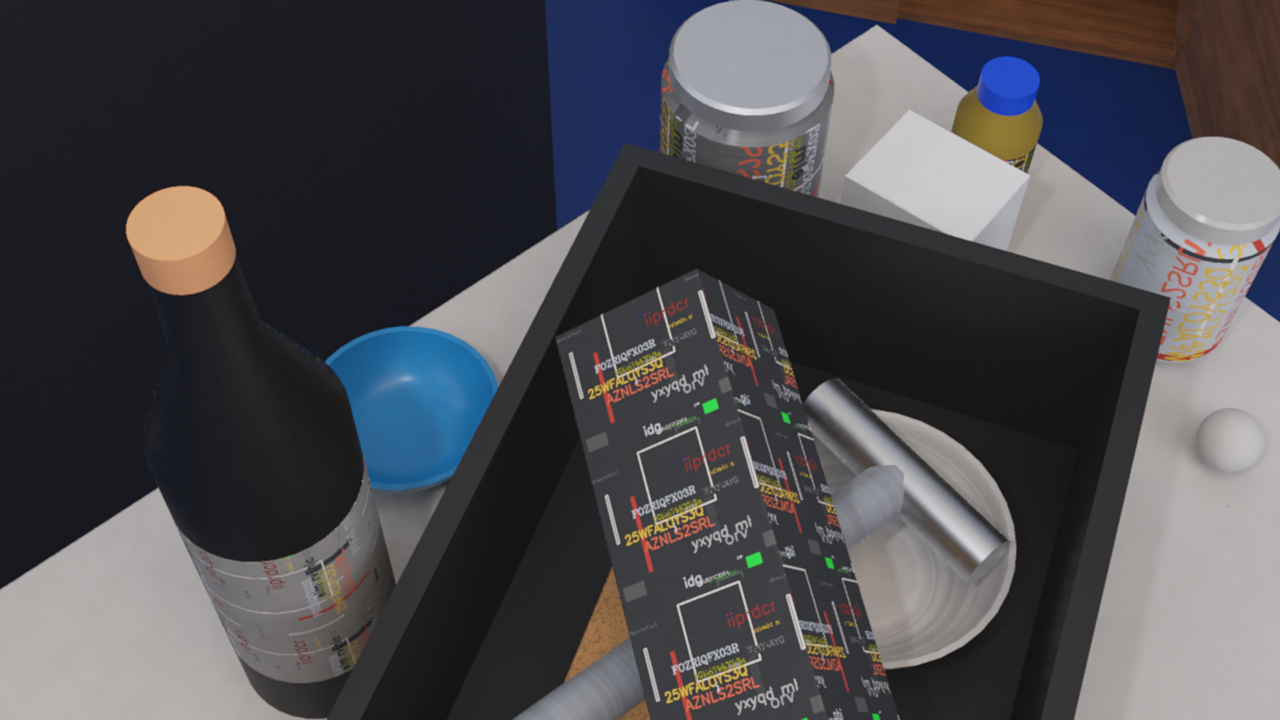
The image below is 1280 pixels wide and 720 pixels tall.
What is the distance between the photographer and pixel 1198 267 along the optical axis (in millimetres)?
763

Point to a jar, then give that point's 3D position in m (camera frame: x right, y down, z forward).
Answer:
[1202, 239], at (0.266, -0.057, 0.752)

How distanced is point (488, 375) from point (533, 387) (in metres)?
0.109

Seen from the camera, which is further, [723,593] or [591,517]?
[591,517]

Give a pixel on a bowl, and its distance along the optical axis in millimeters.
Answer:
(413,403), 810 millimeters

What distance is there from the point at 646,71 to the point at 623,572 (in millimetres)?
1395

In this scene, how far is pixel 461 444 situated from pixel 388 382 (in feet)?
0.178

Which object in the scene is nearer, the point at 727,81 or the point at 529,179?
the point at 727,81

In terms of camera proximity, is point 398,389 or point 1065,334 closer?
point 1065,334

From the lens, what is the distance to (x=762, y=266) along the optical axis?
30.49 inches

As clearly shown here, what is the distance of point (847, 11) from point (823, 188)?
3.740 ft

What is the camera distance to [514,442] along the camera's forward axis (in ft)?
2.238

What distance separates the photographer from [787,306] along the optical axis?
0.792 m

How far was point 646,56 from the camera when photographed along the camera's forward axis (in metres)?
1.943

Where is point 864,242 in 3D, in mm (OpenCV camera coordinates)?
(104, -54, 734)

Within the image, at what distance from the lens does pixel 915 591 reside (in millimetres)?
747

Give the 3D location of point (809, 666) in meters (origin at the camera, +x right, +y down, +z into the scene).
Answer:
(0.059, 0.107, 0.556)

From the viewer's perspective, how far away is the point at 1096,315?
716 millimetres

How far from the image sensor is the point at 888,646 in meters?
0.725
